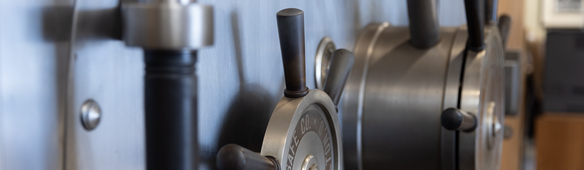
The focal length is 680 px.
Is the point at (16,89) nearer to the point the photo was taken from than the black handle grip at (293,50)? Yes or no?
yes
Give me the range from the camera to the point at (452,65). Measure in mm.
about 1133 mm
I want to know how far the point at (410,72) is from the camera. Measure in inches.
about 45.4 in
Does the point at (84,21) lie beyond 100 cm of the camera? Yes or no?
no
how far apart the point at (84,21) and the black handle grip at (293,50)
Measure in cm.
about 25.1 cm
